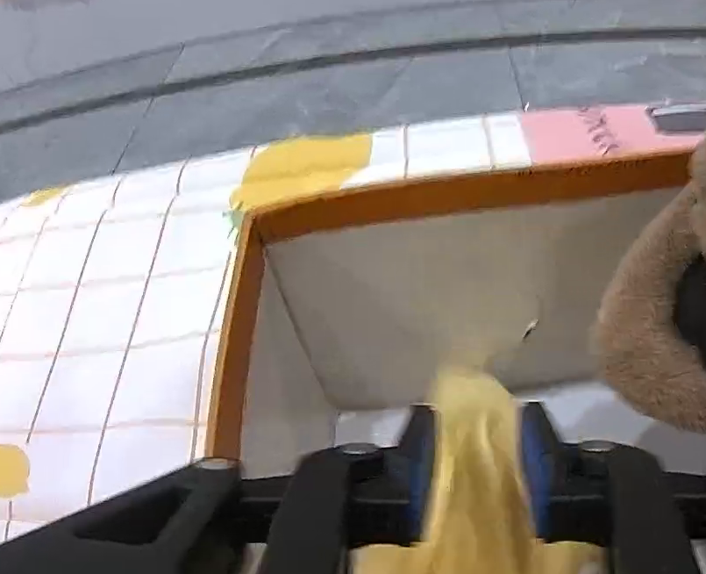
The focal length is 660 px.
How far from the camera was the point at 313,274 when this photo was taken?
21.4 centimetres

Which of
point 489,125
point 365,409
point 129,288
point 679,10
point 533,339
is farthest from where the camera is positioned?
point 679,10

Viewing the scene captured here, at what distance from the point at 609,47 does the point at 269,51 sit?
0.74m

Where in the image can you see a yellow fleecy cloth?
(480, 468)

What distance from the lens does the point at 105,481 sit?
0.26m

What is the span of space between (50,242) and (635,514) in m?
0.39

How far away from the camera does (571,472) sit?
9.7cm

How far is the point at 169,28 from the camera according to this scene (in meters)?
1.50

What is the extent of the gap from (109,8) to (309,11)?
51.7 centimetres

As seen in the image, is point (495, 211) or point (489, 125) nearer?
point (495, 211)

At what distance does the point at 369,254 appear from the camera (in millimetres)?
210

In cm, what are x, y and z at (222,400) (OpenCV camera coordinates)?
(-3.2, 2.7, 15.7)

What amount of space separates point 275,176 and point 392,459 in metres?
0.30

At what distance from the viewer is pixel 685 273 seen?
0.452 feet

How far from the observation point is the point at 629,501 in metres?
0.08

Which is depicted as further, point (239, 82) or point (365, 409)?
point (239, 82)

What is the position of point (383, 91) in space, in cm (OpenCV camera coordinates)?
(5.1, -36.8, 120.6)

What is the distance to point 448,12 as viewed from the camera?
139.4 cm
